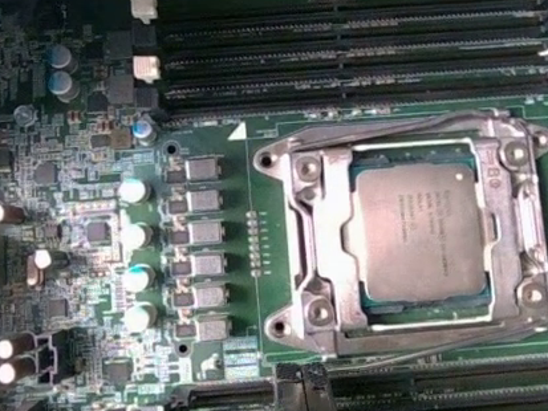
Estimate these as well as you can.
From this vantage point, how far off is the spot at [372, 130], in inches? The camera is 6.9 in from the spot at [372, 130].
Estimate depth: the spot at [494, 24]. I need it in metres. Estimated at 0.179 m.
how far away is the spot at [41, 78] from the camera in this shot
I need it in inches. About 7.0 in.
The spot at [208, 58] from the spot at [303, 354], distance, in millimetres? ~104 mm
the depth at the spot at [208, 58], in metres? 0.178 m or so.
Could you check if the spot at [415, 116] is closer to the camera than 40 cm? yes
